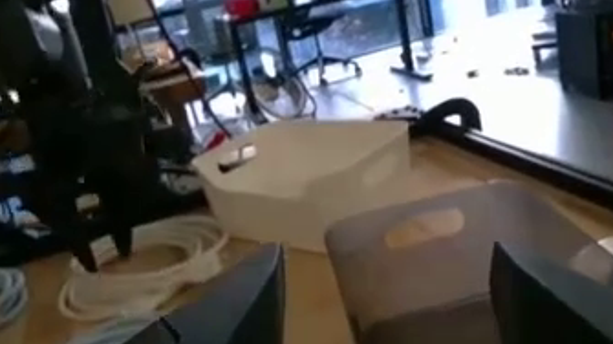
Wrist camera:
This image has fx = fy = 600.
Relative to the end effector, the white bin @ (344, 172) falls on the left.
Along the tool axis, the white bin sits beyond the tool tip by 376 millimeters.
